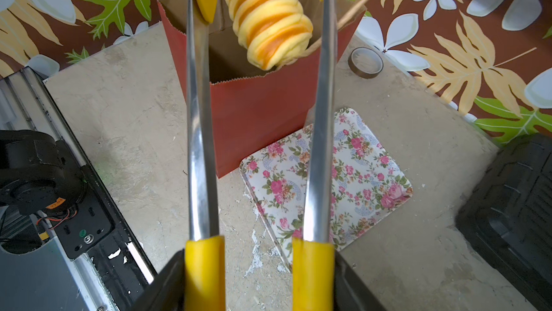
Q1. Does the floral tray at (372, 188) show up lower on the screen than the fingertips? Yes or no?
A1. No.

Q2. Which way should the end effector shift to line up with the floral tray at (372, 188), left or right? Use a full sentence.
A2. Relative to the end effector, the floral tray at (372, 188) falls on the right.

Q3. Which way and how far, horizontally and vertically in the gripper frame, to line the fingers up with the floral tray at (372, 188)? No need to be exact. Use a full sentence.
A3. To center the floral tray at (372, 188) on the tool axis, the gripper moves 0.23 m to the right and 0.20 m down.

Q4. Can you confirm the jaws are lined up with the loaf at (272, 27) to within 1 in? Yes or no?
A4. no

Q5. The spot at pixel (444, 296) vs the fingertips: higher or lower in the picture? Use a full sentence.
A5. In the picture, the spot at pixel (444, 296) appears lower than the fingertips.

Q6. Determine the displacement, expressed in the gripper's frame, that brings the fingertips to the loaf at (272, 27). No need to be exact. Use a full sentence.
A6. The hand-frame displacement from the fingertips to the loaf at (272, 27) is 0.01 m to the right, 0.08 m up and 0.12 m forward.

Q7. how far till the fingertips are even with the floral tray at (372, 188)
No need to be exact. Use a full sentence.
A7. To be level with the floral tray at (372, 188), the gripper must still advance 0.29 m.

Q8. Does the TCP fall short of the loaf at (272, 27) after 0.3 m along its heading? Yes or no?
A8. no

